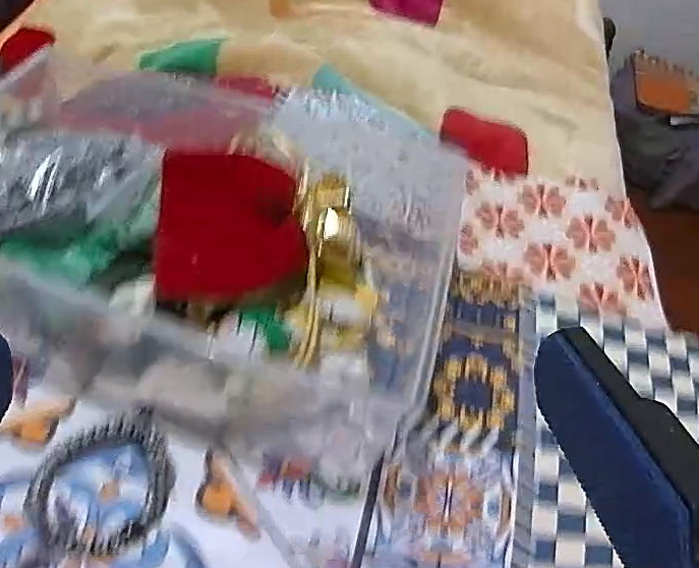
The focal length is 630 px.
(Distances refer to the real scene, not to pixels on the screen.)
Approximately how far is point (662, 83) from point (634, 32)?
0.894 ft

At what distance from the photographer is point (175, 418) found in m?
0.267

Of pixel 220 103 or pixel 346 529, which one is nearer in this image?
pixel 346 529

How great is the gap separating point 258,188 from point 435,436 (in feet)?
0.459

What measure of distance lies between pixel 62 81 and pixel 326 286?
21.5 cm

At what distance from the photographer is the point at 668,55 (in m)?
1.487

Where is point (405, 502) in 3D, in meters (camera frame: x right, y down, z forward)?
(0.026, 0.096, 0.264)

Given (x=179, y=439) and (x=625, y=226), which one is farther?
(x=625, y=226)

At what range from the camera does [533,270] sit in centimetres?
44.7

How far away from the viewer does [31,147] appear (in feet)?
0.888

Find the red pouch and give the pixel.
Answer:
[222, 223]

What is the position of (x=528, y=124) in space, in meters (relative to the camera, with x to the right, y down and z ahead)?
(0.183, -0.153, 0.601)

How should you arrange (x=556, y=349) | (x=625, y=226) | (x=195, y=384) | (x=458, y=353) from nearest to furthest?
1. (x=556, y=349)
2. (x=195, y=384)
3. (x=458, y=353)
4. (x=625, y=226)

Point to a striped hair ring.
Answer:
(100, 488)

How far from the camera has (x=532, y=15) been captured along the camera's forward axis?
68.3cm

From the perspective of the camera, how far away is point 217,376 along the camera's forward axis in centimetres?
22.6

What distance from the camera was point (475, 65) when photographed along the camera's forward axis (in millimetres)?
638

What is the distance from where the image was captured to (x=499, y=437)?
11.54 inches

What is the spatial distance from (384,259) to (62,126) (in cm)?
21.9
